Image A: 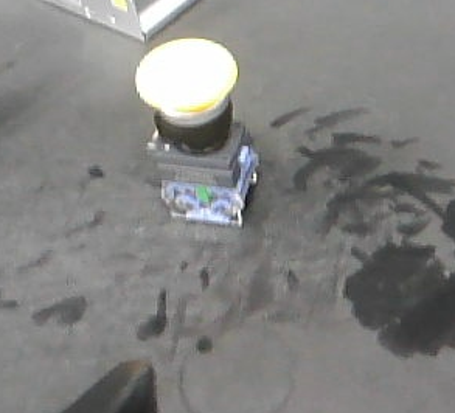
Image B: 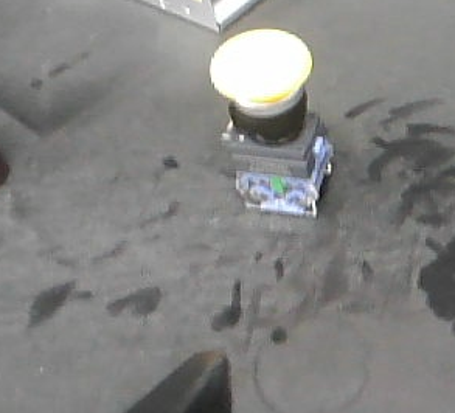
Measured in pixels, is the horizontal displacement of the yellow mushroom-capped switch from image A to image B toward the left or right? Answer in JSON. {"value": "right"}
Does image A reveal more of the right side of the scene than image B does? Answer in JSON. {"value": "yes"}
